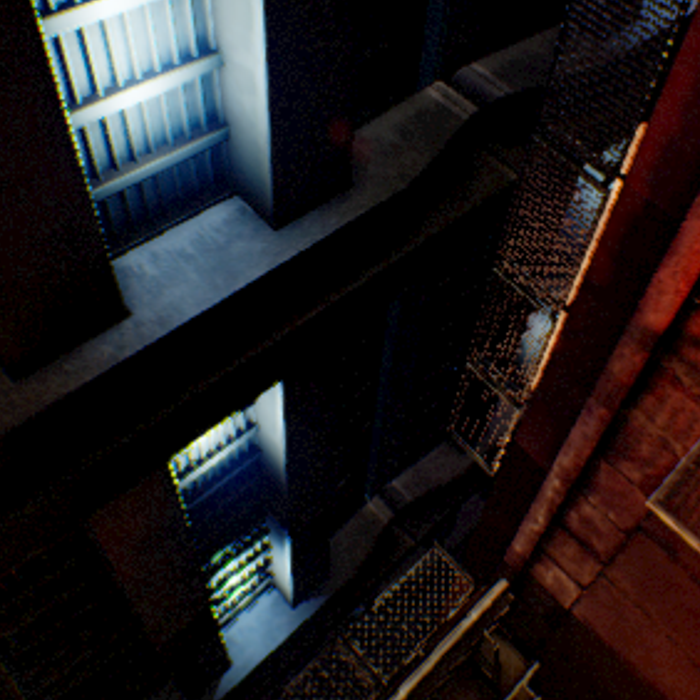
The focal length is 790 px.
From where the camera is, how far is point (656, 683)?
13676mm

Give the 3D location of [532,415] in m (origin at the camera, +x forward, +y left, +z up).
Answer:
(12.20, -2.87, -0.97)

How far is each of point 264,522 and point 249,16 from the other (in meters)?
23.8

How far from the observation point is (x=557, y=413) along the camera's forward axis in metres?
11.6

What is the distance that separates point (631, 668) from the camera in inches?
554

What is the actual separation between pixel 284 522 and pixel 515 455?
18541 millimetres

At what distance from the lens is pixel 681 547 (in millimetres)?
10748

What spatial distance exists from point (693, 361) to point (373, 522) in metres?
33.5

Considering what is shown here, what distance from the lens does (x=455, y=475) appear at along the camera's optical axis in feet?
138

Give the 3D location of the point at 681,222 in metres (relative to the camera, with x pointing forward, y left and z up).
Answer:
(7.27, -3.24, 1.25)

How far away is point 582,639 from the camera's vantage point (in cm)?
1497

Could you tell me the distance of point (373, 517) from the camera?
4092cm

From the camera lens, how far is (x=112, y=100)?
1327 centimetres

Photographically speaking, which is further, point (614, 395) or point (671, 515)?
point (614, 395)

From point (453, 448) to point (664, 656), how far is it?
3005 cm

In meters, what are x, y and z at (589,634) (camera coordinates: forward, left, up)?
(14.59, -4.41, -5.05)

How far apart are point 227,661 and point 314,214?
2581cm

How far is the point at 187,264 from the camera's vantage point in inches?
632

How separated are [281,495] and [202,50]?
17.7 meters
